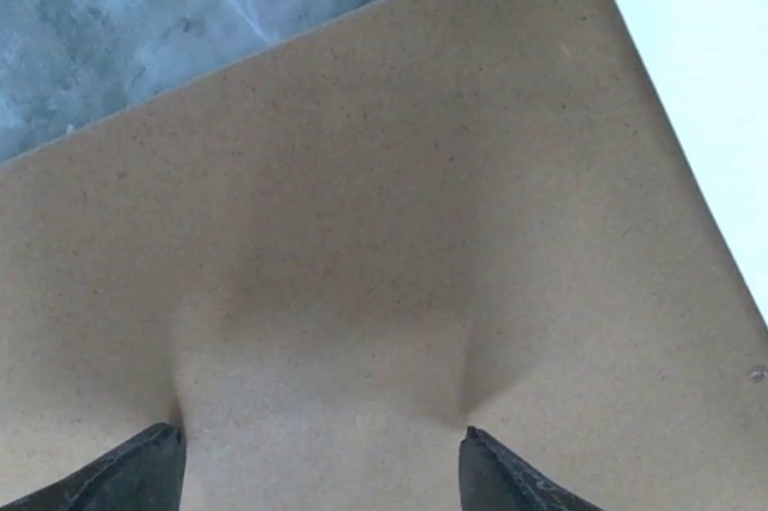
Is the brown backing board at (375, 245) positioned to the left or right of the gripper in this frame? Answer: From what I can see, right.
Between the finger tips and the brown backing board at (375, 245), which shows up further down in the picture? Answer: In the picture, the finger tips appear further down.
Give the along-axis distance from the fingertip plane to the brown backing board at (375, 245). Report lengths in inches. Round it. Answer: 1 inch in the pointing direction.
